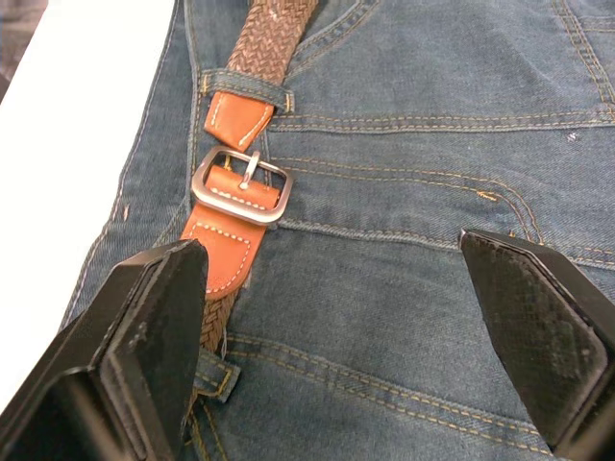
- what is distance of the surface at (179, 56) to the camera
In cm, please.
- That's 21 cm.
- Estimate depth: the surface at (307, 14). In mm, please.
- I'd estimate 208 mm.
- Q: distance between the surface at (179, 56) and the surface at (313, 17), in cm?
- They're about 8 cm apart.
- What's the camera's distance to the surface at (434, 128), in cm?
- The camera is 19 cm from the surface at (434, 128).
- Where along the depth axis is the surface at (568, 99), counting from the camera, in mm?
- Roughly 196 mm.
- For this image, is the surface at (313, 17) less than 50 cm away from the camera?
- yes
